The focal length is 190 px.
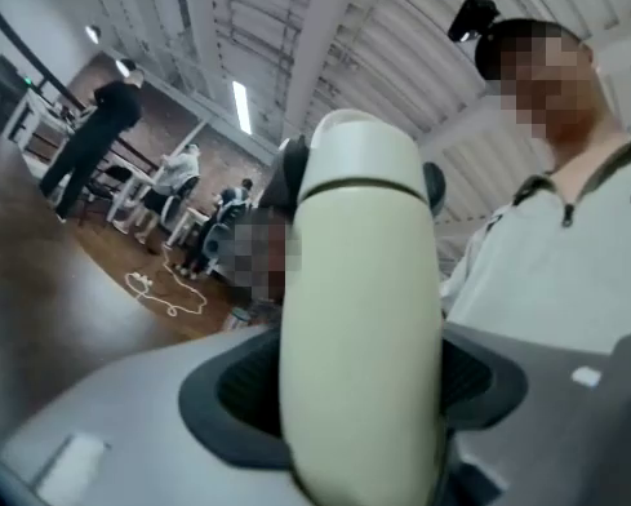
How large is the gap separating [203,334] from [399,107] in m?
2.787

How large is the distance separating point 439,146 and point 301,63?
1.568 metres

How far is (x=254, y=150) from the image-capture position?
3378mm

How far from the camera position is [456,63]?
805 millimetres

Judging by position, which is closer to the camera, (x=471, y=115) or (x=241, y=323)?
(x=471, y=115)

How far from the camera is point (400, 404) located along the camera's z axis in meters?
0.063

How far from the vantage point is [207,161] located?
3248 mm

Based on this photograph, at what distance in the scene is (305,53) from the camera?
1.213 metres

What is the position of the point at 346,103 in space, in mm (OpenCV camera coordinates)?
(308, -1750, 1866)

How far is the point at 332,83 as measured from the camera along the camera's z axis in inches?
65.97

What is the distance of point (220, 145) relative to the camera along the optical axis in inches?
128.56

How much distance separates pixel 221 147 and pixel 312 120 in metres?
1.936

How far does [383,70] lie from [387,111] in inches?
18.91

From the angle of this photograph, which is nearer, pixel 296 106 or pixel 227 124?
pixel 296 106

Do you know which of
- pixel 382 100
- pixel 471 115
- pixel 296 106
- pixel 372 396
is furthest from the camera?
pixel 296 106

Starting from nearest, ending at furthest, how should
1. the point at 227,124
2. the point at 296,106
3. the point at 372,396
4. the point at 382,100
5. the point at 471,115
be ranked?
the point at 372,396 < the point at 471,115 < the point at 382,100 < the point at 296,106 < the point at 227,124

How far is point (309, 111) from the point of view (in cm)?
232.7

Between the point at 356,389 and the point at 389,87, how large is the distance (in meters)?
2.193

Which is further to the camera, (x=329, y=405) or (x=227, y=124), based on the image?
(x=227, y=124)

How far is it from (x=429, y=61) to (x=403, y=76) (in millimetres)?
292

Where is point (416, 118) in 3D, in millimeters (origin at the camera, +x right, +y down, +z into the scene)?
(995, -1380, 1517)

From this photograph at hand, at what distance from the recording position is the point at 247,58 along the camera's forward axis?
184.2cm

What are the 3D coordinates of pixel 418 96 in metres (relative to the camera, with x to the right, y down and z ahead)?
(0.912, -1.453, 1.278)
